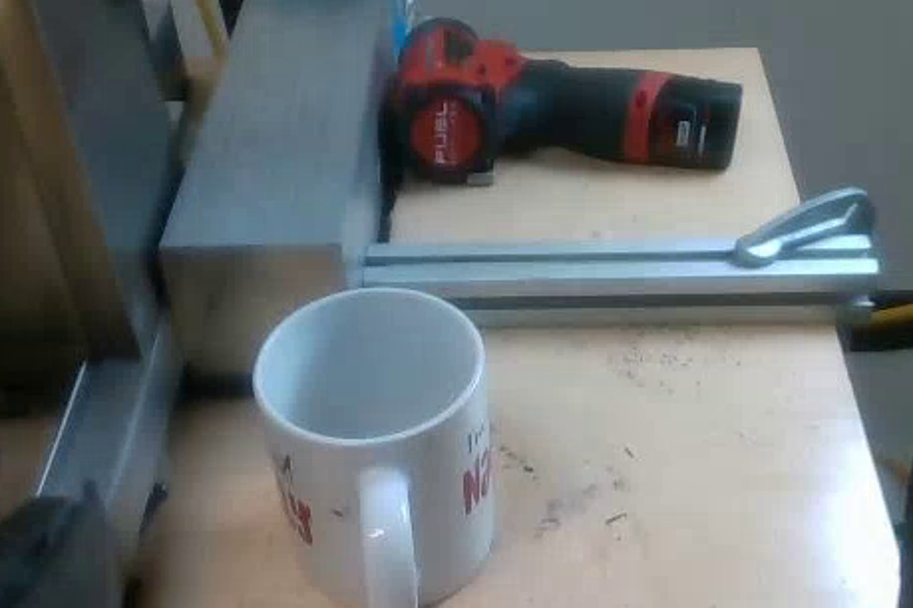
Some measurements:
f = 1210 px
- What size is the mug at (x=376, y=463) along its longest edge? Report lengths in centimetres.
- About 12 centimetres.
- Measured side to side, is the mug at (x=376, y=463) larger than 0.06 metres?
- Yep.
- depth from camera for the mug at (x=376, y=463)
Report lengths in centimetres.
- About 41 centimetres.
